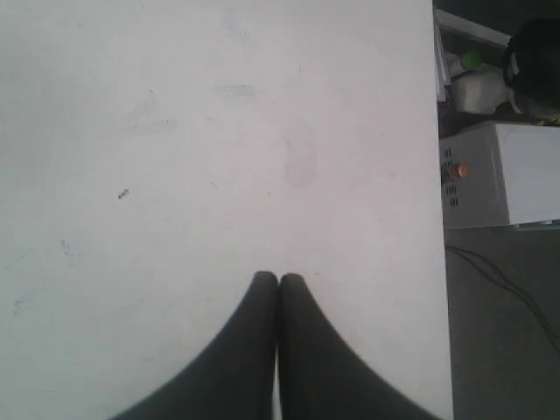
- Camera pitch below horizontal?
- 62 degrees
